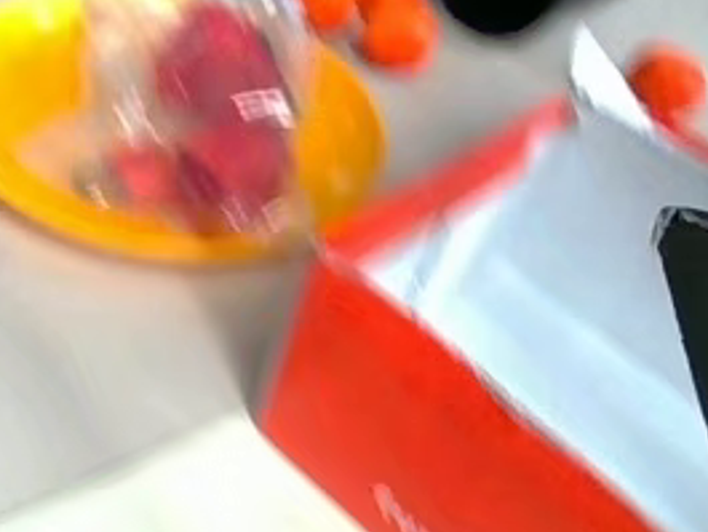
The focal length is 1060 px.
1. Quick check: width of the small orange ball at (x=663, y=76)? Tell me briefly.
Best guess: 3 cm.
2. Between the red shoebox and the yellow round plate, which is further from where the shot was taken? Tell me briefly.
The yellow round plate sits farther back.
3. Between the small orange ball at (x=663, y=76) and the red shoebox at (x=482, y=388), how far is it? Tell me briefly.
Around 35 cm.
